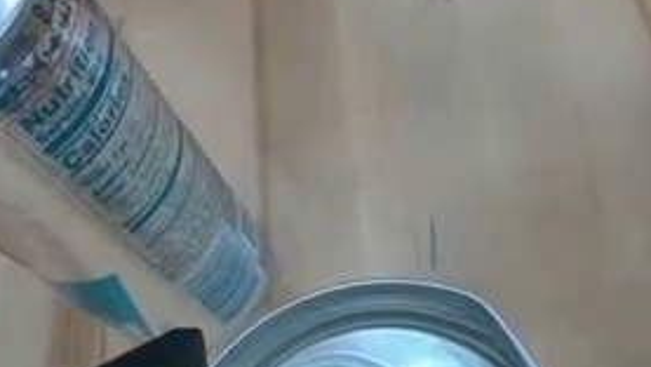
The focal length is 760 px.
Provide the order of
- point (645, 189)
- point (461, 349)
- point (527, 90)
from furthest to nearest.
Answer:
point (527, 90)
point (645, 189)
point (461, 349)

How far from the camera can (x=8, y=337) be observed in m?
0.265

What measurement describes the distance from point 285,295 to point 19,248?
0.092 m

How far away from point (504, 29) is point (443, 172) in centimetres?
6.4

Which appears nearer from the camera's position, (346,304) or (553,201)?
(346,304)

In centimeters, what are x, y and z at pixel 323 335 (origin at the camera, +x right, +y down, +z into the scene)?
(0.0, 1.9, 9.5)

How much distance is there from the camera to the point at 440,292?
0.094 meters

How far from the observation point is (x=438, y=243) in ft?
0.800

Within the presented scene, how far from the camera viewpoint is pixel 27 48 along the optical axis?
14.1cm

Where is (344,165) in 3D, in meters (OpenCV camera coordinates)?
(0.007, -0.006, 0.267)

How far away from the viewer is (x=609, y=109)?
0.253m

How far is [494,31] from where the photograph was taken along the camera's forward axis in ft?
0.919

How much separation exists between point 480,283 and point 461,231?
19 mm

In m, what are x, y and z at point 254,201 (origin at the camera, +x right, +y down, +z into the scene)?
(-0.023, 0.006, 0.268)

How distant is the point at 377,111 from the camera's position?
27.5 cm

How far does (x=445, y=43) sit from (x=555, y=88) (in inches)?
1.79

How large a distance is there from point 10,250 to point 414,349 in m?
0.117

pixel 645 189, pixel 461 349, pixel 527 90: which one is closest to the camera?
pixel 461 349

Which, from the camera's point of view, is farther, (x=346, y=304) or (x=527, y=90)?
(x=527, y=90)

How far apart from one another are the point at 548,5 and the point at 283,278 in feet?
0.458

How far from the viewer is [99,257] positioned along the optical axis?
182mm

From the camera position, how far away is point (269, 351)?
9.5 centimetres
